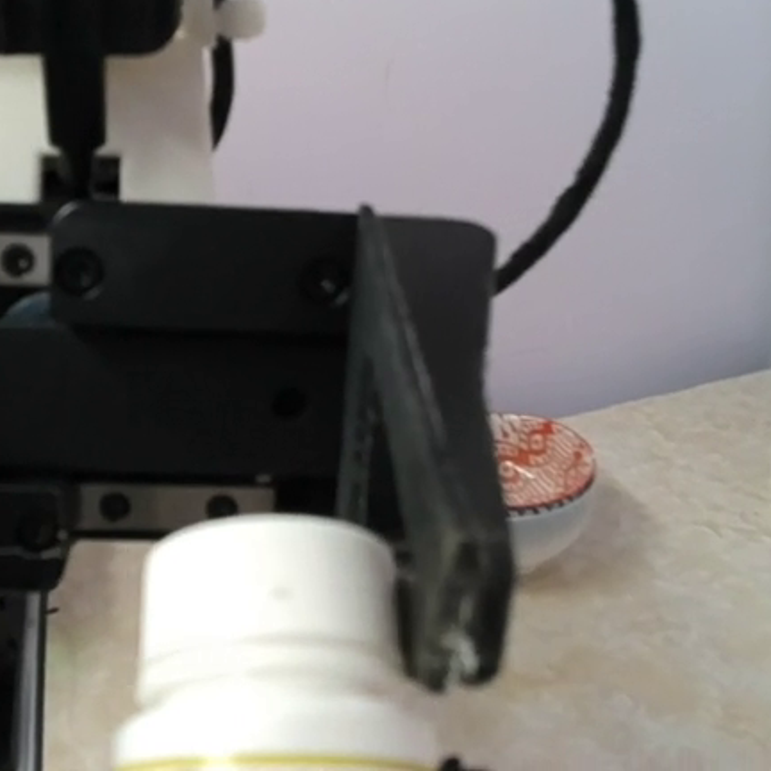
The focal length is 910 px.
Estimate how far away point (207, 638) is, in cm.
8.5
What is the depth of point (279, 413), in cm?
15.5
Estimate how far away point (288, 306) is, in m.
0.14
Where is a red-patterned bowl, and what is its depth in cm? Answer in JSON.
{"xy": [545, 457], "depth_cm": 59.1}
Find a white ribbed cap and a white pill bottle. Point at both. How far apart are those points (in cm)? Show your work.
White ribbed cap: pixel (247, 593), depth: about 8.6 cm
White pill bottle: pixel (272, 668), depth: about 8.1 cm
Gap across the image: about 0.6 cm
Depth gap = 8.6 - 8.1 = 0.5 cm
Total distance = sqrt(gap across the image^2 + depth gap^2) = sqrt(0.6^2 + 0.5^2) = 0.8 cm
